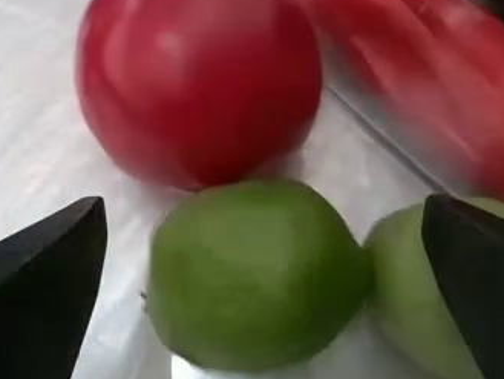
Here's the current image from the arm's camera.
[request] How far are the fingers' ends from the long red pepper located at <429, 48>?
[reply] Approximately 8 cm
[request] Should the end effector go left or right so it's aligned with the red tomato-like ball located at <201, 62>?
[reply] Left
[request] What is the remaining forward travel for the fingers to reach the red tomato-like ball located at <201, 62>?
[reply] Approximately 2 cm
[request] Do the fingers need to come up or go down in the wrist cam's view to aim at the red tomato-like ball located at <201, 62>?
[reply] Up
